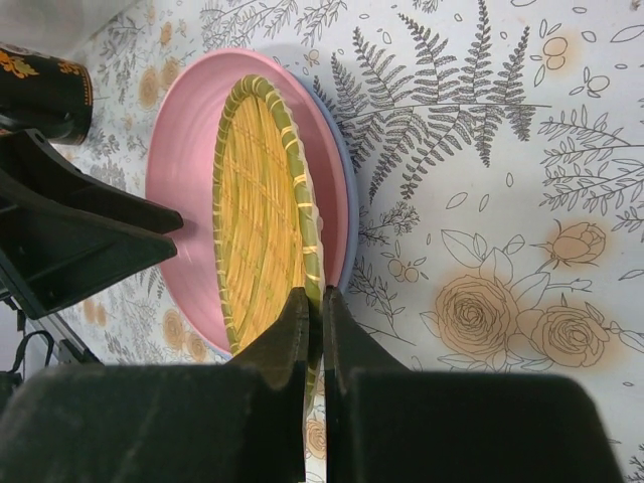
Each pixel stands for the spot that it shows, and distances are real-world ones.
Prompt: What is the Euclidean distance between point column 116, row 314 and point column 305, row 247? Roughly is fine.
Response: about 42 cm

Prompt: Compare point column 116, row 314 with point column 440, row 184: which one is closer to the camera?
Response: point column 440, row 184

Prompt: Under 40 cm from the camera, point column 263, row 60?
Response: yes

Prompt: Verify: point column 305, row 247 has smaller depth from the camera than point column 222, row 168.
Response: yes

Prompt: Estimate depth: point column 305, row 294. Roughly is fine.
Response: about 13 cm

Prompt: I need the actual distance from point column 222, row 168 to point column 440, row 184, not the on-screen one. Roughly is fine.
Response: about 14 cm

Prompt: Estimate the camera's range to point column 273, row 48. Roughly is fine.
Response: about 27 cm

